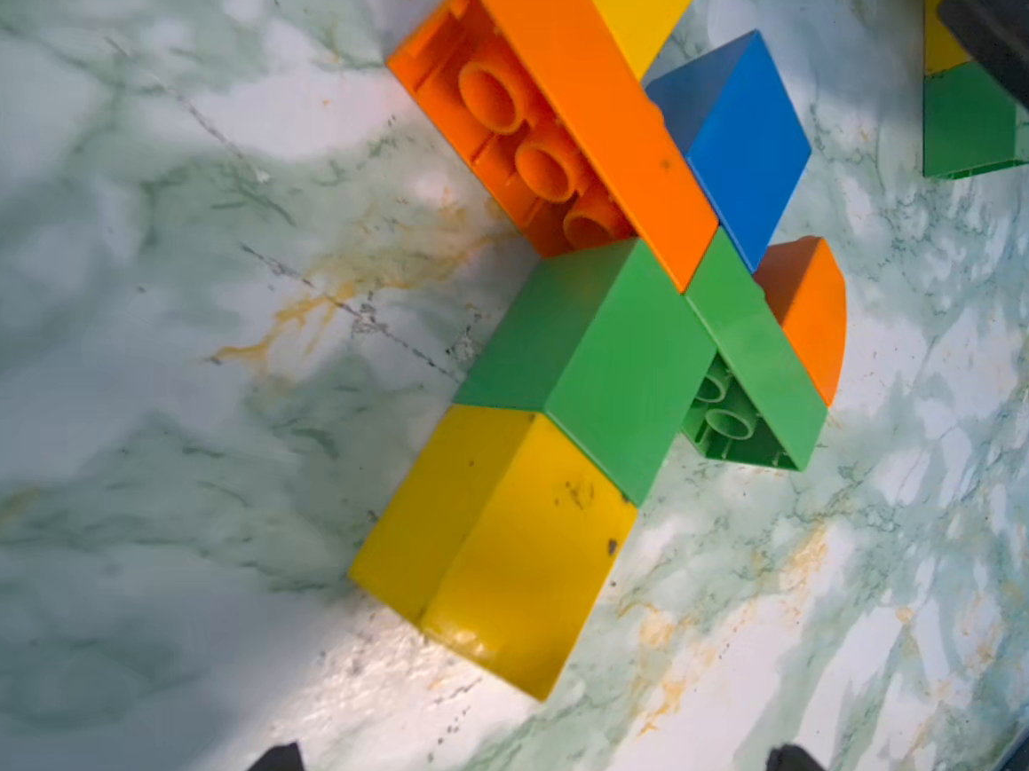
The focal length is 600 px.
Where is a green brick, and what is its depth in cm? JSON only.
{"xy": [597, 353], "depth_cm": 11.3}
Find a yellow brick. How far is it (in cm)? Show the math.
Pixel: (497, 538)
Endpoints: (441, 643), (567, 438)
Apparent span = √((567 - 441)² + (643 - 438)²) = 241 px
Physical span ≈ 4.0 cm
Distance = focal length × physical span / apparent span = 600 × 4.0 / 241 = 10.0 cm
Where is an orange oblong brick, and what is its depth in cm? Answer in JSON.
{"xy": [515, 72], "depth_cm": 10.4}
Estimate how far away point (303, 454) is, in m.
0.110
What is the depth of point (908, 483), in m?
0.273
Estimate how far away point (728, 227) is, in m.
0.131
